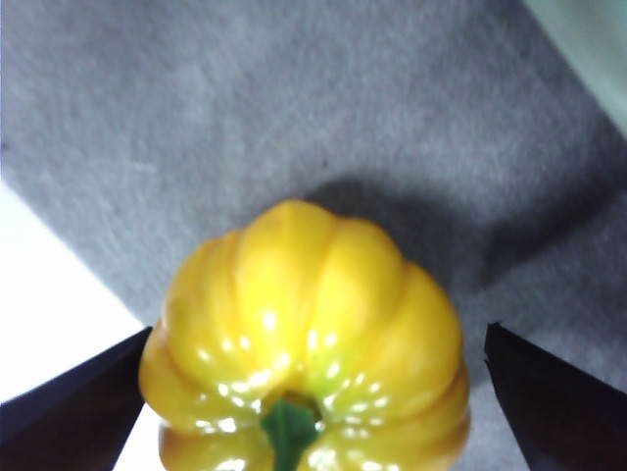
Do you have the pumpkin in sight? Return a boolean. true
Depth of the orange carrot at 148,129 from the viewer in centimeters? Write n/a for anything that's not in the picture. n/a
